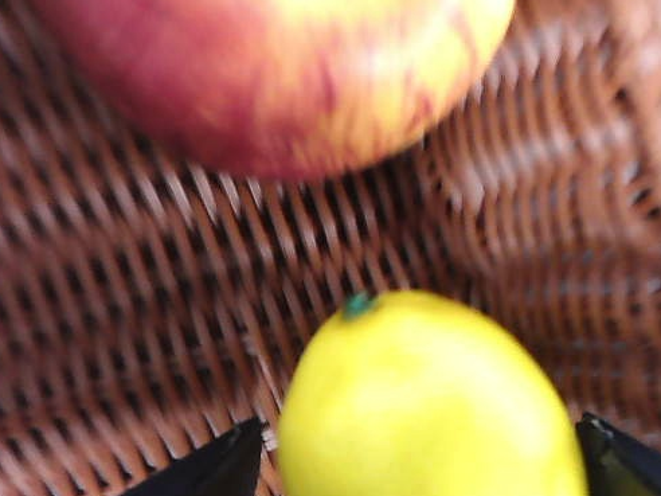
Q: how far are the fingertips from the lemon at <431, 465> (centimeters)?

2.9

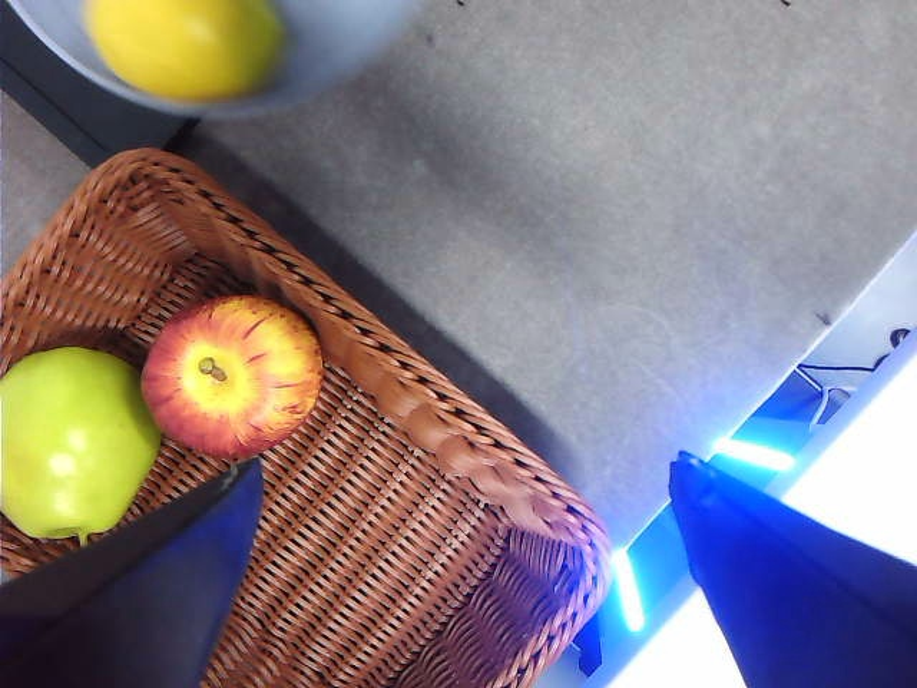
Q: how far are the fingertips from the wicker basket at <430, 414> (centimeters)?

16.9

